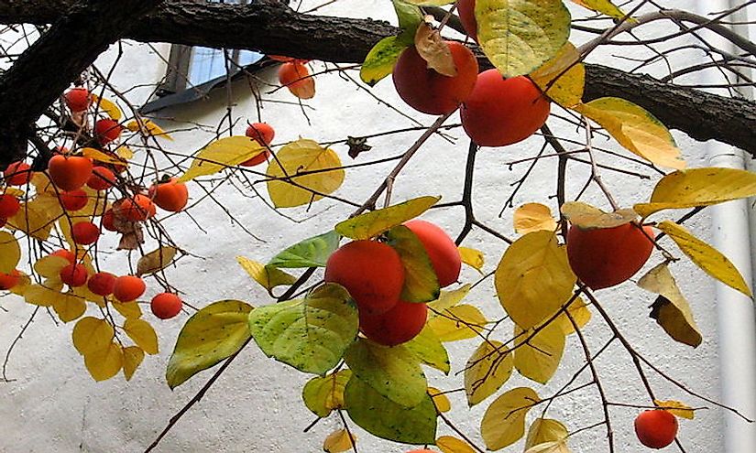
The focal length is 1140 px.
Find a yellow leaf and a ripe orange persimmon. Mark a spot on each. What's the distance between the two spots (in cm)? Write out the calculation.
Yellow leaf: pixel (634, 130), depth ≈ 92.8 cm
Ripe orange persimmon: pixel (608, 253), depth ≈ 88.8 cm
Offset across the image ≈ 10.4 cm
Depth offset = 92.8 - 88.8 = 4.0 cm
Distance = sqrt(offset across the image^2 + depth offset^2) = sqrt(10.4^2 + 4.0^2) = 11.1 cm
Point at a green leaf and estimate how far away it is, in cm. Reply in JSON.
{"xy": [308, 328], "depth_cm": 87.1}
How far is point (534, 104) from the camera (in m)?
0.916
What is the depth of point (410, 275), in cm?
92.7
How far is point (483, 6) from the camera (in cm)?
83.8
